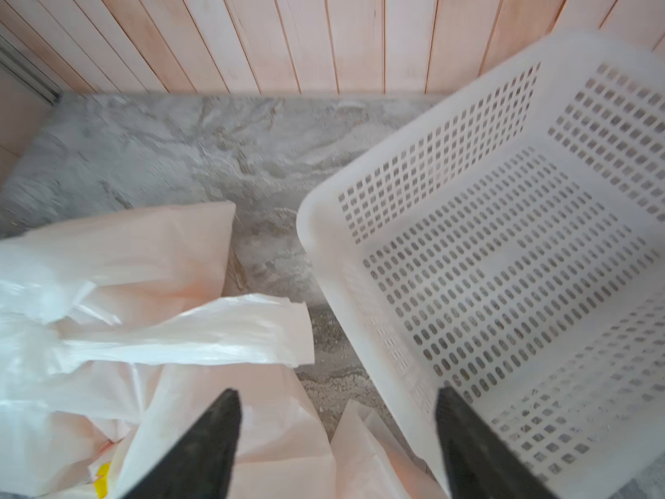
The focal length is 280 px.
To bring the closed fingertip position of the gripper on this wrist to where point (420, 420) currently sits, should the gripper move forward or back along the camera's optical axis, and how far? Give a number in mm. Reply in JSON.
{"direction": "forward", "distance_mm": 86}

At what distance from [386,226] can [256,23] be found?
34.2 centimetres

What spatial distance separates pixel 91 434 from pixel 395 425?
0.813 ft

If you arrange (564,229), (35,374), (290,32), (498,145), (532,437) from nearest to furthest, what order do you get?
(35,374) < (532,437) < (564,229) < (498,145) < (290,32)

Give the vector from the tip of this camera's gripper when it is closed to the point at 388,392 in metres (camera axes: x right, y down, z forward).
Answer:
(0.035, 0.042, 0.095)

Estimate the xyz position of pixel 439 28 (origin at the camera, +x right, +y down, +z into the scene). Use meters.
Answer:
(0.142, -0.274, 0.361)

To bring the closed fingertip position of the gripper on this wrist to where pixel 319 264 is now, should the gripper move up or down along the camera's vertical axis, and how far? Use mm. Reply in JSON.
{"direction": "up", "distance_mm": 38}

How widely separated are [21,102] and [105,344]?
70.3 cm

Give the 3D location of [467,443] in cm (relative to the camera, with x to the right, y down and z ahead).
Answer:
(3.8, 5.1, 7.7)

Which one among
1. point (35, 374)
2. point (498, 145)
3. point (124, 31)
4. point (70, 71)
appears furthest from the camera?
point (70, 71)

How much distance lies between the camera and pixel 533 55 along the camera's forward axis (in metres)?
0.266

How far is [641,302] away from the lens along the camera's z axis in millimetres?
261

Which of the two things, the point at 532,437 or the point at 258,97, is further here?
the point at 258,97

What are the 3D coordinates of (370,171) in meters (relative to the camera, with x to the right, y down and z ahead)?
(0.036, -0.069, 0.262)

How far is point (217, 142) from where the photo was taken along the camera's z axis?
45.7 cm

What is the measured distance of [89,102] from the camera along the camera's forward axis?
0.569m

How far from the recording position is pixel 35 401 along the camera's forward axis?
0.187 metres

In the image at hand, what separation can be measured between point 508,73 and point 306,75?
31.2cm

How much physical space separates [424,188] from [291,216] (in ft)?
0.569

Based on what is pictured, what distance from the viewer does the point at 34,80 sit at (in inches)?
22.20

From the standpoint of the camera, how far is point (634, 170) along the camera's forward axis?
273 millimetres

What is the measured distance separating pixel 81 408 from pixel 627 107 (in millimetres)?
515

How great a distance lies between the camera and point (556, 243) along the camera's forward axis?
293 millimetres

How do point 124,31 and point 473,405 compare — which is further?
point 124,31

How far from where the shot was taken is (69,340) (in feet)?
0.576

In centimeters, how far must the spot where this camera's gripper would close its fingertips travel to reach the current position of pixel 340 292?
12.6

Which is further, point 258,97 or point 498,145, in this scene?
point 258,97
